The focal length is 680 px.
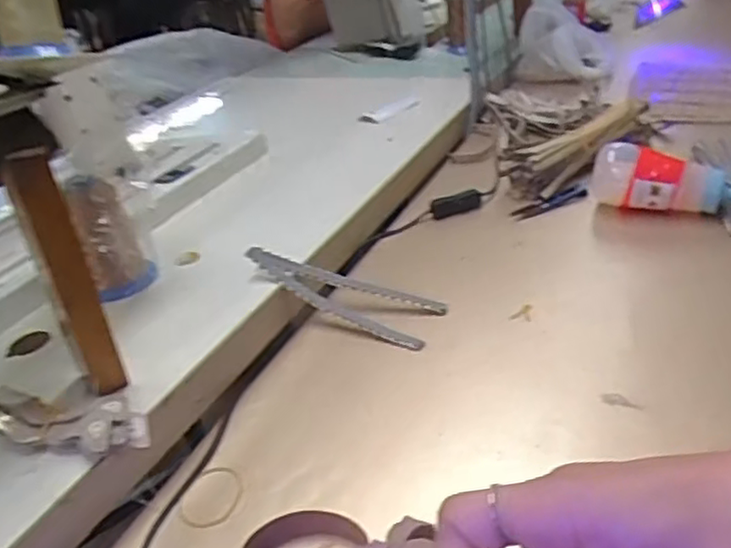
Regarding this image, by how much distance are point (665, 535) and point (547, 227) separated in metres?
0.537

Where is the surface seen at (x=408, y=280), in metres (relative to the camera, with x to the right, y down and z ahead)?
(0.040, 0.006, 0.625)

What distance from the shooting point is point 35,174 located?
433 millimetres

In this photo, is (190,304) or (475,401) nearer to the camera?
(475,401)

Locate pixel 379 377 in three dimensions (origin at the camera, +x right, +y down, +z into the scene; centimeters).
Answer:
(1.2, 8.3, 54.5)

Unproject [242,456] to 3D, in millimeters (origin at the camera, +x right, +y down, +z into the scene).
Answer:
(-86, 130, 490)

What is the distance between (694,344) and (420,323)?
225 mm

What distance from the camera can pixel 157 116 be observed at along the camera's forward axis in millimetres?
1291

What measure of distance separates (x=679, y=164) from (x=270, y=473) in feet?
1.634

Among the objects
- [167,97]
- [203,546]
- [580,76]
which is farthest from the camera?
[167,97]

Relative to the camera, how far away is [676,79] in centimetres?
103.2

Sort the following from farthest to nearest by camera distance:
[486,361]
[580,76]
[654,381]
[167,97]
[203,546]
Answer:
[167,97], [580,76], [486,361], [654,381], [203,546]

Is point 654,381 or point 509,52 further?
point 509,52

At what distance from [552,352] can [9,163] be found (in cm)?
40.1

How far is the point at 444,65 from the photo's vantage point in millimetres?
1137

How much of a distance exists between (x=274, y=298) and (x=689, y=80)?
0.788 m

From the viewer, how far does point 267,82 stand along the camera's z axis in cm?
124.1

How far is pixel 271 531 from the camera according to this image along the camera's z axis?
1.353 ft

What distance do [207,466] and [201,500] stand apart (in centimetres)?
3.0

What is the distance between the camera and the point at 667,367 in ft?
1.655

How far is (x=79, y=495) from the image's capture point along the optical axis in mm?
448

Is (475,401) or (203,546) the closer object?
(203,546)

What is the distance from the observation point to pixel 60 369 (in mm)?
558
